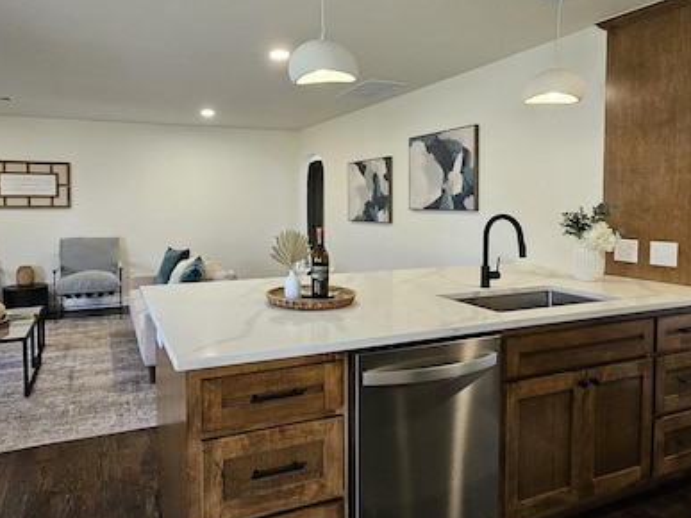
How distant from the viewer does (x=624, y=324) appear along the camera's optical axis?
222 cm

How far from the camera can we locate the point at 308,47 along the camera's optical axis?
6.26 feet

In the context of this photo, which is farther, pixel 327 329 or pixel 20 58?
pixel 20 58

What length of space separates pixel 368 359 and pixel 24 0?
2.47 m

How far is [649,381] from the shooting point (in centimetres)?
235

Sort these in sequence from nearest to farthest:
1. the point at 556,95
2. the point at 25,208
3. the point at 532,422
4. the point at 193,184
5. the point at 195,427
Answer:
the point at 195,427, the point at 532,422, the point at 556,95, the point at 25,208, the point at 193,184

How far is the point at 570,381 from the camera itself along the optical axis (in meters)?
2.08

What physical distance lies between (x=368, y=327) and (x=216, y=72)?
2852 millimetres

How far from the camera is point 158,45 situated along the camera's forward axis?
296 cm

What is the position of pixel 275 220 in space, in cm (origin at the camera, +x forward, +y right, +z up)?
(709, -110, 60)

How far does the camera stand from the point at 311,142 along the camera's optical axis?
21.9ft

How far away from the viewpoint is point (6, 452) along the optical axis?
98.1 inches

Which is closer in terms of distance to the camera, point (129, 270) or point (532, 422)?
point (532, 422)

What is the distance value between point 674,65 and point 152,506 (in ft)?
11.2

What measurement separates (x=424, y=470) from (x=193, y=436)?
2.69 feet

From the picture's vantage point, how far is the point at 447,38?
10.3 ft

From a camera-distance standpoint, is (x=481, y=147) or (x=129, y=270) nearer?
(x=481, y=147)

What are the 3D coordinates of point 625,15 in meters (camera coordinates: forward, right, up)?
(2.86, 1.55, 1.39)

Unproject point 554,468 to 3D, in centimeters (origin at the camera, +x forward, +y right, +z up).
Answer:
(211, 80, -82)

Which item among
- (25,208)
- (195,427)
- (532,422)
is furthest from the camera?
(25,208)

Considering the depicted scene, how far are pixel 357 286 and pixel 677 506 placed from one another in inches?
66.7

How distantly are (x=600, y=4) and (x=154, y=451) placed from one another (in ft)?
11.3

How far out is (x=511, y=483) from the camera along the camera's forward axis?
1998mm
